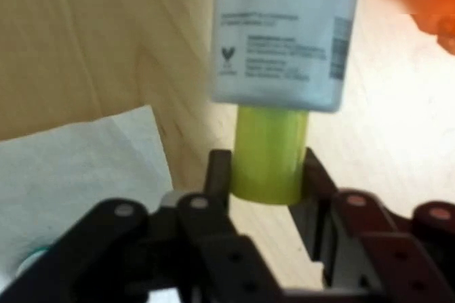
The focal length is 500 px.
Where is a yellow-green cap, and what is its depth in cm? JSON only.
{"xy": [272, 128], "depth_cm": 15.0}
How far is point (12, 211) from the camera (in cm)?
25.2
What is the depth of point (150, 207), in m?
0.251
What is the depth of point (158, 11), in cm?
23.9
